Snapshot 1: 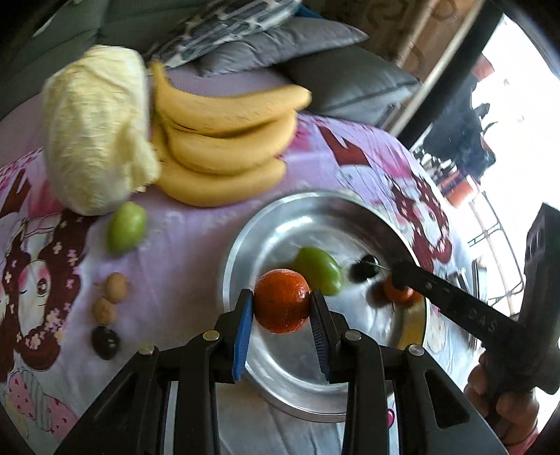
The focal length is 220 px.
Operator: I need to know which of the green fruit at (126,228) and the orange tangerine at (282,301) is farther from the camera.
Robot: The green fruit sits farther back.
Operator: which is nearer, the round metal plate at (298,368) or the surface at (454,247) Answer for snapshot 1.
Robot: It's the round metal plate at (298,368).
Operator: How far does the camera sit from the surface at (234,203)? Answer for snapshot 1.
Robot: 23.2 centimeters or so.
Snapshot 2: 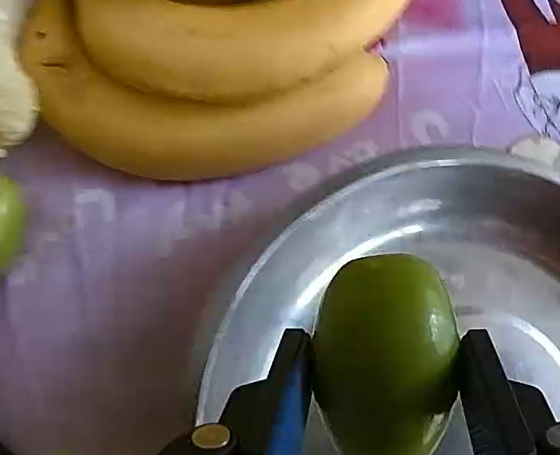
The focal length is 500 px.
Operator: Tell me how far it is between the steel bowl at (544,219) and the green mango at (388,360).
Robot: About 14.3 centimeters.
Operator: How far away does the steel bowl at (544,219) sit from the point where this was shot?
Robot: The steel bowl at (544,219) sits about 20.3 centimeters away.
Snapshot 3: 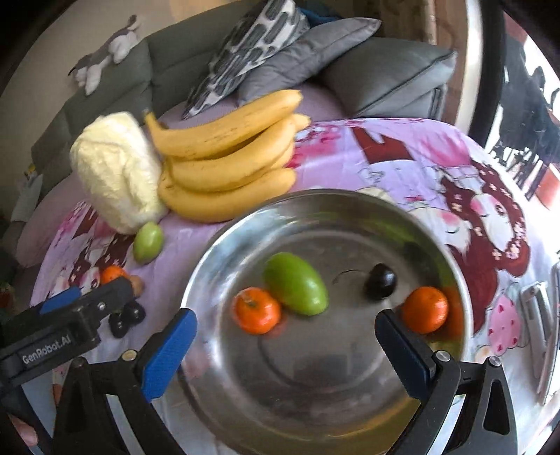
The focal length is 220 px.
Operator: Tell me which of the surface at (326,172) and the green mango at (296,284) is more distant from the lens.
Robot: The surface at (326,172) is the more distant one.
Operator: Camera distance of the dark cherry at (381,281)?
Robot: Roughly 15.6 centimeters from the viewpoint.
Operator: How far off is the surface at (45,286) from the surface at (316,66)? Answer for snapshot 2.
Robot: About 14.0 centimeters.
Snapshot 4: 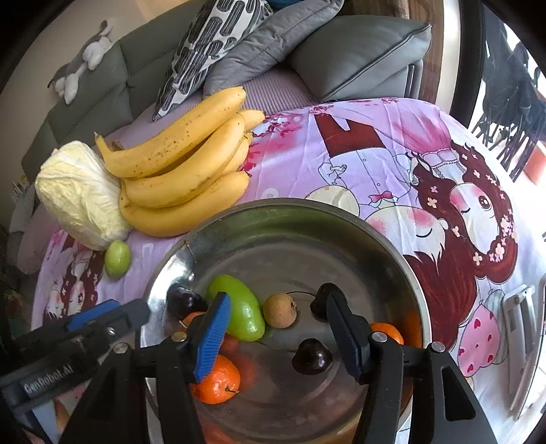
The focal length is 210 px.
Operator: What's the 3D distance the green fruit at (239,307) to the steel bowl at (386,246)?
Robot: Close to 11.5 centimeters.
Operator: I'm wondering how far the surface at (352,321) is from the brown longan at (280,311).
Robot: 6.9 centimeters or so.
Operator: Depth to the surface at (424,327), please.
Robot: 10.6 centimeters.
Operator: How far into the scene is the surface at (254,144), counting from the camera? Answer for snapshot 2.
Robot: I'd say 20.6 centimeters.
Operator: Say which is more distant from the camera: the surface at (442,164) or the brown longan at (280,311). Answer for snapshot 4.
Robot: The surface at (442,164) is the farther one.
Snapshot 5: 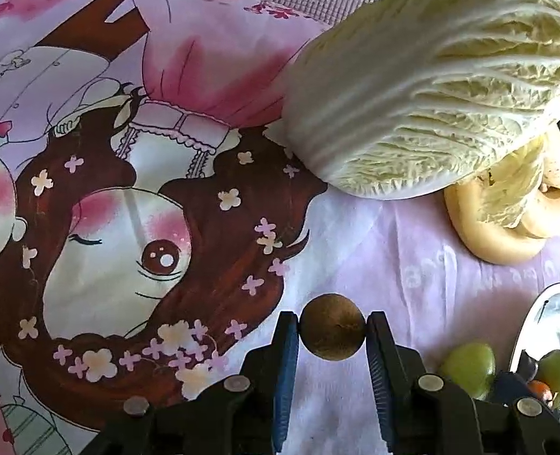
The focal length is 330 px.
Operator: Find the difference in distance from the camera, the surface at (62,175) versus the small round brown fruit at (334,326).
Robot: 4.1 centimeters farther.
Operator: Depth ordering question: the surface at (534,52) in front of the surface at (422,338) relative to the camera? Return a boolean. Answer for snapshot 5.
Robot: true
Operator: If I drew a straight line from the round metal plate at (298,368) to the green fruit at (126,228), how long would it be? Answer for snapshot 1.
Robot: I'd say 19.9 centimeters.
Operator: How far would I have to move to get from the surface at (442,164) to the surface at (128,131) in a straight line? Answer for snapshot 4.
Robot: Around 86.4 centimeters, point to point.
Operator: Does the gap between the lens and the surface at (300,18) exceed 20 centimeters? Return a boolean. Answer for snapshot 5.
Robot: true
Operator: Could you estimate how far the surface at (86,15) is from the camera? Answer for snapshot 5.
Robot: Close to 20.2 centimeters.
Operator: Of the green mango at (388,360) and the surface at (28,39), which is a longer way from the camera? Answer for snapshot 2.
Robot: Probably the surface at (28,39).
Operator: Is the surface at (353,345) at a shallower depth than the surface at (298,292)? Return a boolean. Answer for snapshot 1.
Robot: true
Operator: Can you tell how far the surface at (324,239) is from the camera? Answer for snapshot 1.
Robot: It's about 24.2 centimeters away.
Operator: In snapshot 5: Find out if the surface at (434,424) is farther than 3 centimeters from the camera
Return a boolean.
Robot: true
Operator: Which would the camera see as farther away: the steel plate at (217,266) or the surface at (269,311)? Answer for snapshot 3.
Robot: I think the steel plate at (217,266).
